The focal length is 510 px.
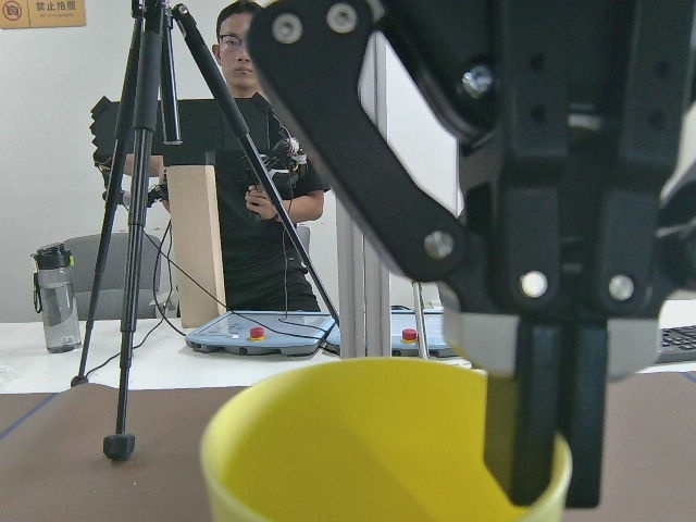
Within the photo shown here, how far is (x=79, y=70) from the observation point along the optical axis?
2400 millimetres

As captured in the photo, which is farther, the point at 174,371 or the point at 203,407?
the point at 174,371

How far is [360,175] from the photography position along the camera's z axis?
0.114 metres

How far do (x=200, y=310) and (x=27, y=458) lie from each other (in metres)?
0.770

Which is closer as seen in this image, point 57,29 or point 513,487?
point 513,487

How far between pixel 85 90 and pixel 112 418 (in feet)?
7.609

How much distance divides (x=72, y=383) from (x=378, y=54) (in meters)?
0.763

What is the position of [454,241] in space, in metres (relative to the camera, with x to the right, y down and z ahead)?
(0.025, -0.005, 0.118)

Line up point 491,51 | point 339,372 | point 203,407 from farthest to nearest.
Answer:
point 203,407 > point 339,372 > point 491,51

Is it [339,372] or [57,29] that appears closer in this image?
[339,372]

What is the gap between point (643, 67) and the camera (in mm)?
109

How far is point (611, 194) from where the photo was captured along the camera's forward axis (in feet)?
0.381

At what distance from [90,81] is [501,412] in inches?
108.92

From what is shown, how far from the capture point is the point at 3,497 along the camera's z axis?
1.431 ft

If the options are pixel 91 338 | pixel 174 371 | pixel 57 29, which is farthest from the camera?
pixel 57 29

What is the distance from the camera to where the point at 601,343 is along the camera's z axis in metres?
0.122

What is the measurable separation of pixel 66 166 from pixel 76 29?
0.642 meters

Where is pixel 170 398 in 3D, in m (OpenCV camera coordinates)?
(-0.220, 0.166, 0.624)

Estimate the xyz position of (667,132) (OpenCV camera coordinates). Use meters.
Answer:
(0.071, -0.029, 0.111)

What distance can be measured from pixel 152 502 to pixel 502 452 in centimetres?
39.5

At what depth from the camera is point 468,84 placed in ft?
0.373

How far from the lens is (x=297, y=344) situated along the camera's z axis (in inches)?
40.23

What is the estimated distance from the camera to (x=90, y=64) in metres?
2.396
